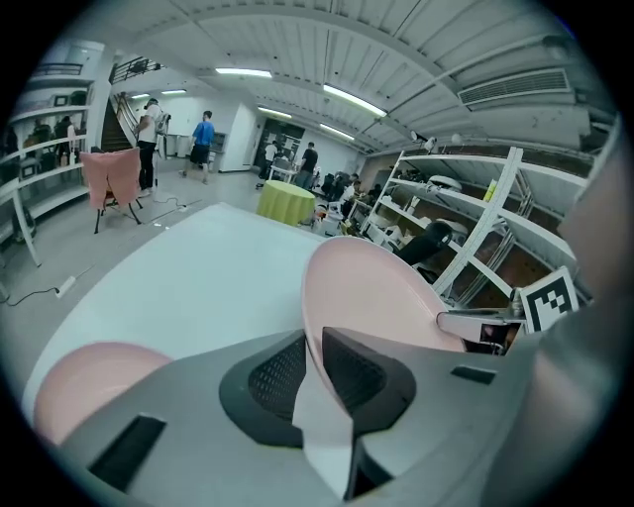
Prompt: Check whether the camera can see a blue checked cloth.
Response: Nope.

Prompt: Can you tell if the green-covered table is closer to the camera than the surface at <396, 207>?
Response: Yep.

